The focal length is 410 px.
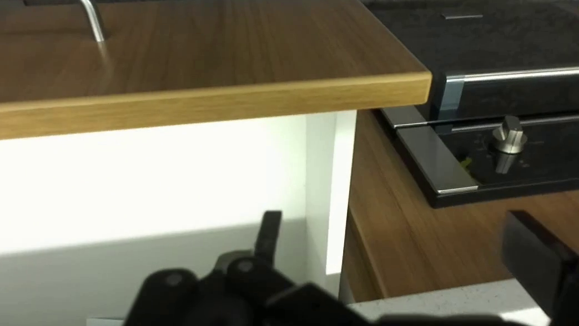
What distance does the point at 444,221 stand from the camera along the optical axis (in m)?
0.402

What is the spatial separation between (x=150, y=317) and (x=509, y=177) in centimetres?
42.9

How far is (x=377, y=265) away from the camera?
36.1cm

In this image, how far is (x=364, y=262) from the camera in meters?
0.366

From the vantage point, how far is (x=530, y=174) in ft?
1.421

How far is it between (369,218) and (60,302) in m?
0.287

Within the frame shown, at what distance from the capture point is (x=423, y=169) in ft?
1.435

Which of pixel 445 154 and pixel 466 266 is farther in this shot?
pixel 445 154

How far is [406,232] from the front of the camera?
391mm

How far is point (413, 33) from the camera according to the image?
2.529 feet

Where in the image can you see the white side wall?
(339, 194)

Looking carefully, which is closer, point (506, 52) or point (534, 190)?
point (534, 190)

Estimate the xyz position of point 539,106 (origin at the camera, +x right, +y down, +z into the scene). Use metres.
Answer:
(0.346, -0.078, 0.548)

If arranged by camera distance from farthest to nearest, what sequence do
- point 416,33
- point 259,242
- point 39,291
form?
point 416,33
point 39,291
point 259,242

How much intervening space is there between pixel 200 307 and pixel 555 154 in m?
0.491

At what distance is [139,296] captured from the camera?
0.339ft

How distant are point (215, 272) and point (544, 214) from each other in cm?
40.0

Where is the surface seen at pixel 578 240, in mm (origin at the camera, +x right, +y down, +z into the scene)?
(276, 74, 374)
